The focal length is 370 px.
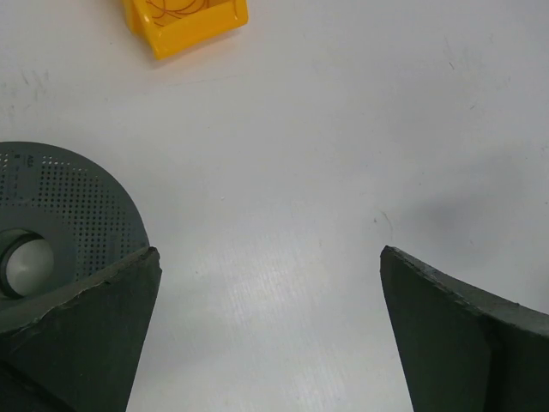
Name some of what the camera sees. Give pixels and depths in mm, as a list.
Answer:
- bin (190, 30): 402 mm

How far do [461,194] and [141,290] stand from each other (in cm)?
47.7

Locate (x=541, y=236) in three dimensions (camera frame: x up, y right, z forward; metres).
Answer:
(-0.043, 0.377, 0.516)

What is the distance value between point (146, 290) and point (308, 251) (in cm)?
30.3

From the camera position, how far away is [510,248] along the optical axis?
1.630ft

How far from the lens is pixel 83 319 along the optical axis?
8.8cm

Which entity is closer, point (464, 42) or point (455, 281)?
point (455, 281)

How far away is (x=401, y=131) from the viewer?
0.49m

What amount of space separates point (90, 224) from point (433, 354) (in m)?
0.29

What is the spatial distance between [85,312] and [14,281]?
1.051 feet

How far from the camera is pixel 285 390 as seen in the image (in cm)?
38.0

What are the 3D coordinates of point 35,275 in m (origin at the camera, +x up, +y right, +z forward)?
(-0.065, -0.225, 0.343)

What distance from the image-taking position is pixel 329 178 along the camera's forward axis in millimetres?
450

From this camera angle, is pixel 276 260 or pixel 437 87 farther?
pixel 437 87

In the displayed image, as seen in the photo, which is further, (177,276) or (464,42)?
(464,42)

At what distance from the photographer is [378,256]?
443 millimetres

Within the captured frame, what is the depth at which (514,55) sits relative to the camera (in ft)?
1.92

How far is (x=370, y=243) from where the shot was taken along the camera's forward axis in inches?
17.47
